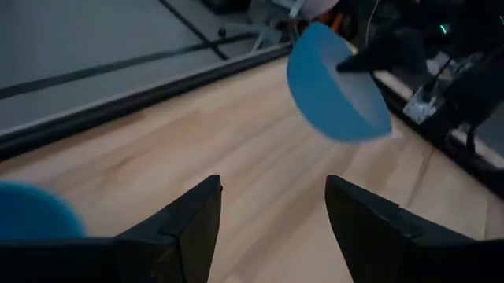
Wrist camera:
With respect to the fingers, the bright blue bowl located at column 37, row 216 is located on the left.
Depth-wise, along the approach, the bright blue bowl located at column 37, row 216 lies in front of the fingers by 0.08 m.
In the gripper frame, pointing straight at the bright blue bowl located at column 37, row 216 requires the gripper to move down.
